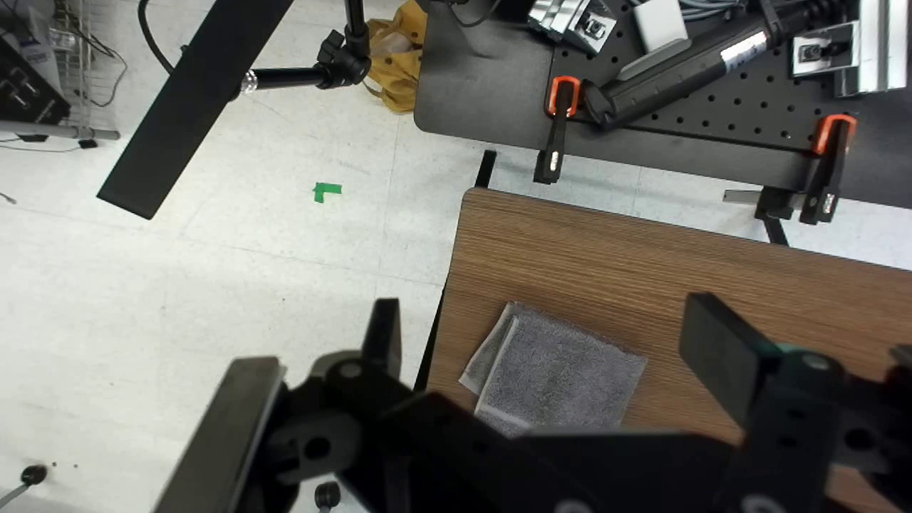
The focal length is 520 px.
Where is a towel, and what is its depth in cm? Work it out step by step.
Location: (566, 370)
Edges: (476, 351), (623, 416)
Span in the image = √((623 - 476)² + (416 - 351)²) = 161 px
Real span ≈ 19.0 cm
Distance = focal length · real span / span in the image = 520 · 19.0 / 161 = 61.4 cm
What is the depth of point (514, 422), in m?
0.618
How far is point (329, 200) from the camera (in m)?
1.486
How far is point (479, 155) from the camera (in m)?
1.410
